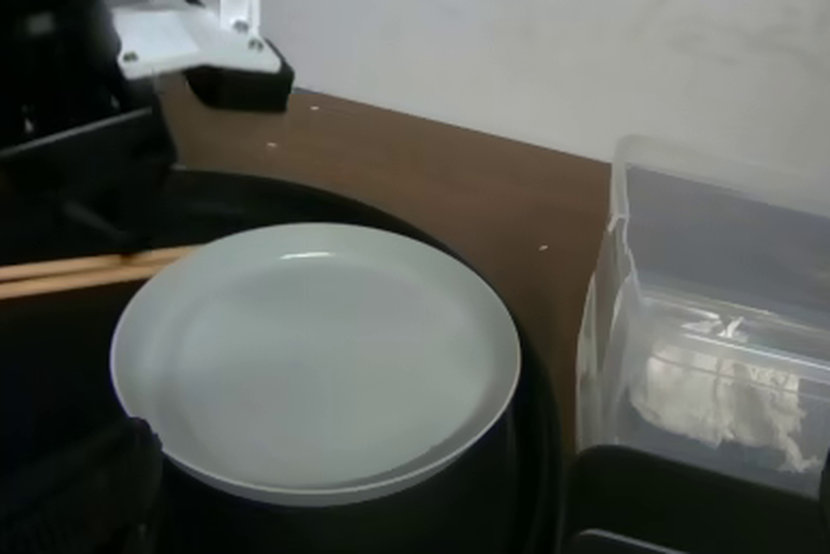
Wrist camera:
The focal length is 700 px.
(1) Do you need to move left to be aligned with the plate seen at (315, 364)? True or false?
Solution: True
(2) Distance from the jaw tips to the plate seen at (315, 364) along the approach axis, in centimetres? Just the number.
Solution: 20.2
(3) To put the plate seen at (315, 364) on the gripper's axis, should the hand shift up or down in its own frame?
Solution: down
